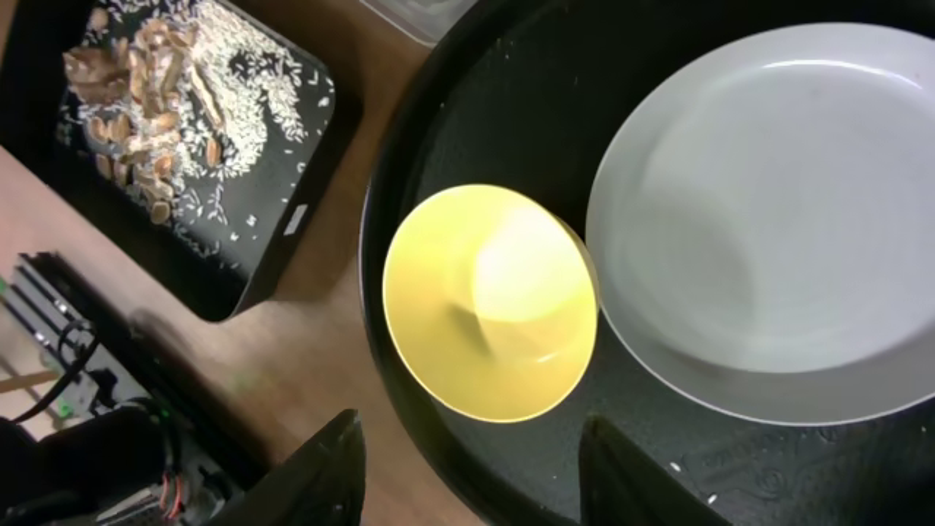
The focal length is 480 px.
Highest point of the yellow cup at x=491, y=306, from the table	5.5 cm
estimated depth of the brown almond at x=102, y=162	37.7 cm
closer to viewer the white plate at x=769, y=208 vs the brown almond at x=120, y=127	the white plate
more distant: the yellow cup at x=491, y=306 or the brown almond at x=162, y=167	the brown almond
